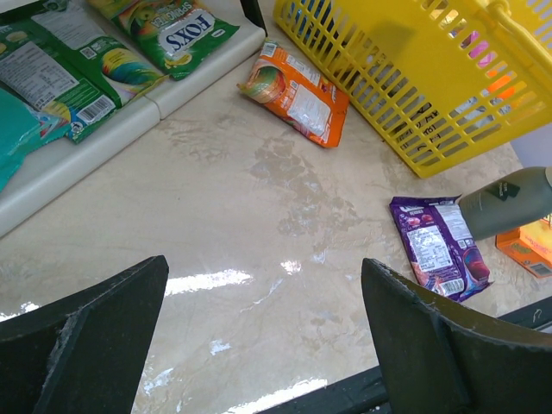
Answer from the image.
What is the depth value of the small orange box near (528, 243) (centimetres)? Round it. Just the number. 54
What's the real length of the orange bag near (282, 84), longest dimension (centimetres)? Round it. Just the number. 16
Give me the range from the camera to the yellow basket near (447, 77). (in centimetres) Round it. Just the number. 42
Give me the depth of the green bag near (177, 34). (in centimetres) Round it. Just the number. 42
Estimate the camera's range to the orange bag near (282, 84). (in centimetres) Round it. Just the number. 46
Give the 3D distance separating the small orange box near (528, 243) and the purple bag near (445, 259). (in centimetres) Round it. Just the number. 18
